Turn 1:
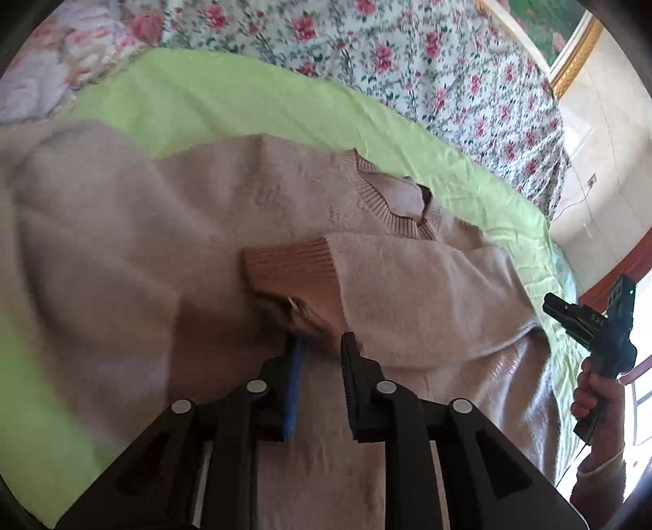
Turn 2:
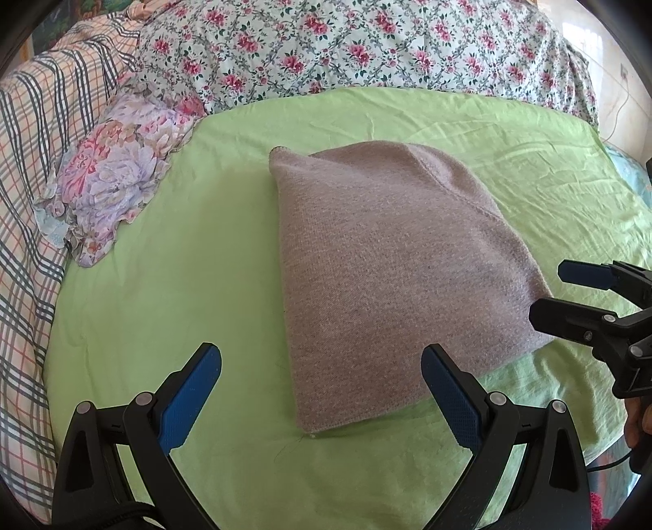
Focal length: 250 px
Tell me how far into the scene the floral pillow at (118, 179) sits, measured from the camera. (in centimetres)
34.0 cm
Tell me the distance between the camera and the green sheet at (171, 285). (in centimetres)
25.0 cm
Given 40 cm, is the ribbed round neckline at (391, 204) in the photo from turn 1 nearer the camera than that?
Yep
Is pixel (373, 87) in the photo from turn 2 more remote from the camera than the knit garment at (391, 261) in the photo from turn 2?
Yep
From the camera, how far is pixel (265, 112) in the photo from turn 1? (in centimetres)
25.3 cm
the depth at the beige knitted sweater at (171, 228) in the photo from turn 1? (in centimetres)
13.7 cm
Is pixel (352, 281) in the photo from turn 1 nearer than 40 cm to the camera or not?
Yep
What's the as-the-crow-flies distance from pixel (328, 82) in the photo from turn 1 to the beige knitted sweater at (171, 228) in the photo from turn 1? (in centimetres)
36.2 cm
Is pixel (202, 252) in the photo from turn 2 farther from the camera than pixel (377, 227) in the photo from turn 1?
Yep
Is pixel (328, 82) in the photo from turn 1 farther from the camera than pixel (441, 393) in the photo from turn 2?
Yep
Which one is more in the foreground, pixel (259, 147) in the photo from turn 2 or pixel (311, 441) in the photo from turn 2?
Pixel (311, 441) in the photo from turn 2
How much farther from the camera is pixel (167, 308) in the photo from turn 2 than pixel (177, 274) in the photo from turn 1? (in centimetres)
10.4 cm
